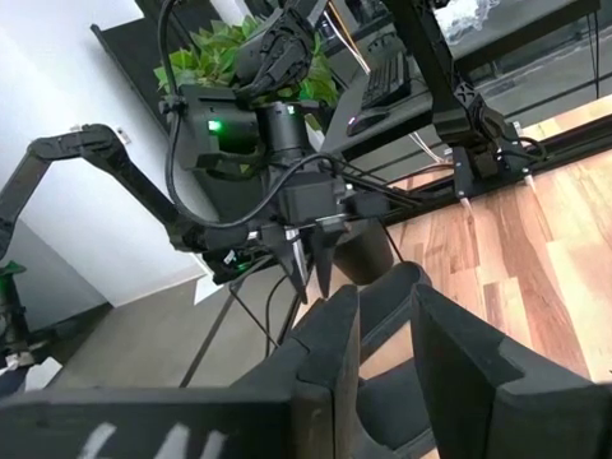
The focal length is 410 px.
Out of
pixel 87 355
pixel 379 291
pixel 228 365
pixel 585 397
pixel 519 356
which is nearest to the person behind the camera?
pixel 585 397

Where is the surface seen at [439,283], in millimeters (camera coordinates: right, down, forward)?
(193, 78, 580)

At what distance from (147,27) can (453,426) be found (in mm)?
3646

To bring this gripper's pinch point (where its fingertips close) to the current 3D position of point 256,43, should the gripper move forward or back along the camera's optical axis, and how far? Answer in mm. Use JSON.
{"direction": "forward", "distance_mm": 298}

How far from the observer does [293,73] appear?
1.269 feet

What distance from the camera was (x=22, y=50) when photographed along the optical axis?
2.853 metres

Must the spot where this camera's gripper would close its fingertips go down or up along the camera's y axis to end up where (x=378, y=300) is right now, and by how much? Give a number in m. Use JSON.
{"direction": "down", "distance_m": 0.066}

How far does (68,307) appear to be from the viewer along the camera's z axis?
14.320ft

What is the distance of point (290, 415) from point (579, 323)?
0.481 metres

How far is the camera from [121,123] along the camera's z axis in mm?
3213

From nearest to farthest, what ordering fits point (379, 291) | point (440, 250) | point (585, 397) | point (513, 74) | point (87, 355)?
point (585, 397), point (379, 291), point (440, 250), point (513, 74), point (87, 355)

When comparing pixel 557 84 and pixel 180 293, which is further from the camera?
pixel 180 293

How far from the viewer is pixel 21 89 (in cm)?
297.2

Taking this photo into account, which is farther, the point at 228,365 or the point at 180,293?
the point at 180,293

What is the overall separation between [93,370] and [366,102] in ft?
10.964

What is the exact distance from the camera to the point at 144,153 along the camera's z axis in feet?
10.920

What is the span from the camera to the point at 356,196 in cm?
42.9

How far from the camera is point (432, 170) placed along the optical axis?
856 mm

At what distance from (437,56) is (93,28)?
318.8 cm

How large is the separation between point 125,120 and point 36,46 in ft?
2.185

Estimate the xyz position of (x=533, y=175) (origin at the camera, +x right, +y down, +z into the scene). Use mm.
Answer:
(381, -91, 654)

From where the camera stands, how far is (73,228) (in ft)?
12.312

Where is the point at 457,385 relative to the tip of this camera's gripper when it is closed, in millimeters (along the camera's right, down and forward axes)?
(5, 9, -37)

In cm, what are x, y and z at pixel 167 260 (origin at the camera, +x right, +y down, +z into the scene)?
(-121.4, 27.8, 380.6)

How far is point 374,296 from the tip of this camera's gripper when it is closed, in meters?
0.397

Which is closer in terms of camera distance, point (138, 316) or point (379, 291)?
point (379, 291)

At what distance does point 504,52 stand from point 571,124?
0.320 m
